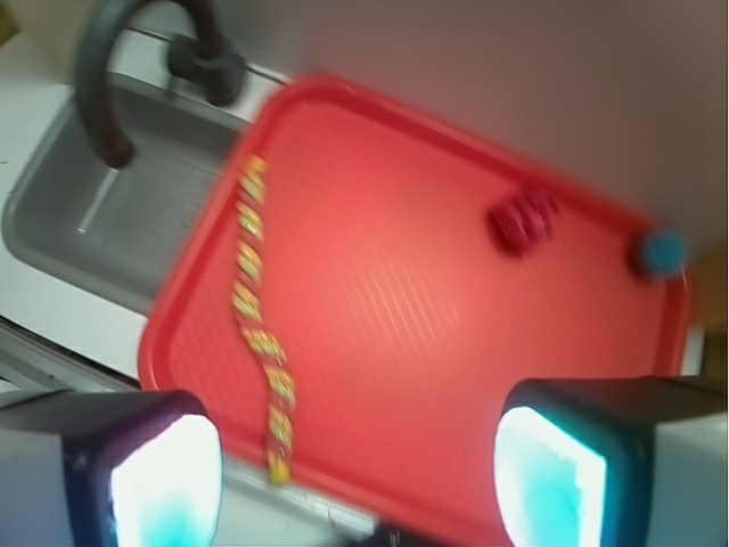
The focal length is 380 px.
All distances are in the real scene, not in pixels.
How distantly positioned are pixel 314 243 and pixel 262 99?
150mm

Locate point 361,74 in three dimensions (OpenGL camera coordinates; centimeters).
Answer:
(1.3, 17.6, -31.8)

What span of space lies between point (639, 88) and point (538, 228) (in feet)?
0.393

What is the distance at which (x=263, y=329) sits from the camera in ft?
0.907

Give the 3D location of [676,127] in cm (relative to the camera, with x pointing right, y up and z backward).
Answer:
(24.5, 11.3, -25.3)

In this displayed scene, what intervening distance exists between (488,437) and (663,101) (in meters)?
0.278

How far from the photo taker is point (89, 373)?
275 millimetres

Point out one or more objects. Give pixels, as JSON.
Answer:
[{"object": "rope", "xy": [260, 320]}]

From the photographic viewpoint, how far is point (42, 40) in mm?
320

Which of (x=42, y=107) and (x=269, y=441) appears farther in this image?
(x=42, y=107)

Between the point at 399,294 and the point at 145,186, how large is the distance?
236 mm

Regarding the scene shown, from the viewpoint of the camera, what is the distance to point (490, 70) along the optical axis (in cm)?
27.6

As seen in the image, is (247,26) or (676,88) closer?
(676,88)

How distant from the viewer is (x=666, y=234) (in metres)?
0.317

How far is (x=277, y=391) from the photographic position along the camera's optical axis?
264 mm

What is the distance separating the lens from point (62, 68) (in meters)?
0.329

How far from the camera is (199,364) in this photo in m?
0.277
